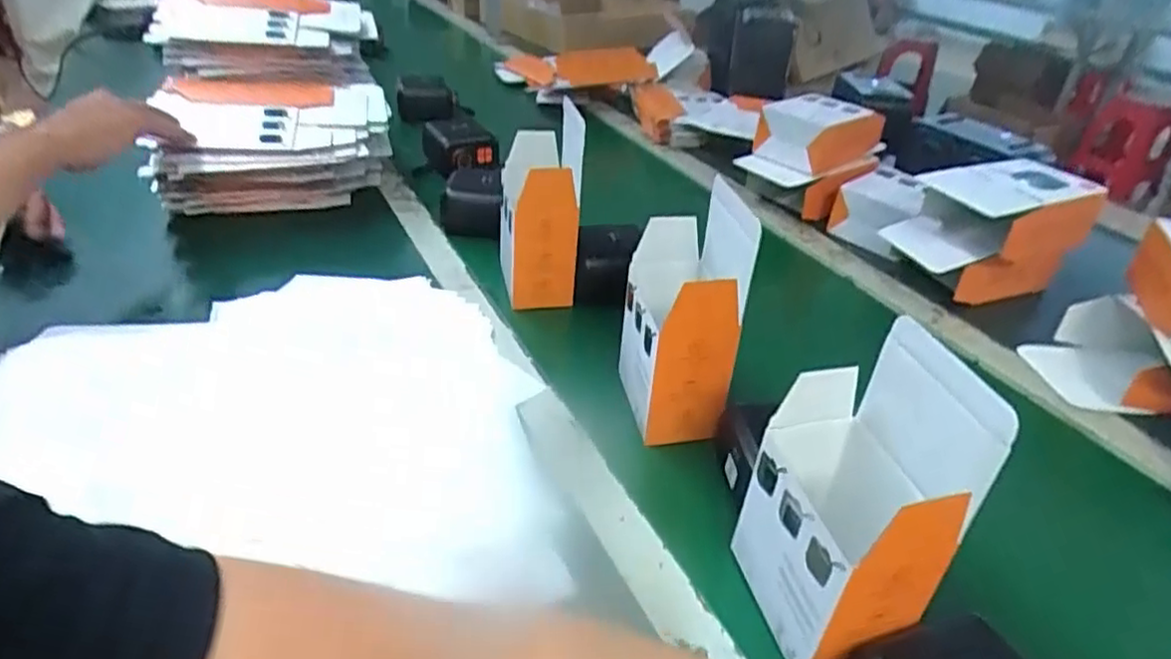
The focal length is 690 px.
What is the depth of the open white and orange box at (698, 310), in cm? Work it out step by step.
Opposite edges: (717, 175), (662, 445)
Real size ~ 21.5 cm
Size in pixels = sqrt((717 - 662)**2 + (445 - 175)**2) = 276 px
Depth = focal length * real size / size in pixels = 690 * 21.5 / 276 = 53.8 cm
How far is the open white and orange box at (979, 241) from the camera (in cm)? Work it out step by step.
Opposite edges: (877, 232), (1090, 232)
Real size ~ 22.9 cm
Size in pixels = 1090 - 877 = 213 px
Depth = focal length * real size / size in pixels = 690 * 22.9 / 213 = 74.2 cm
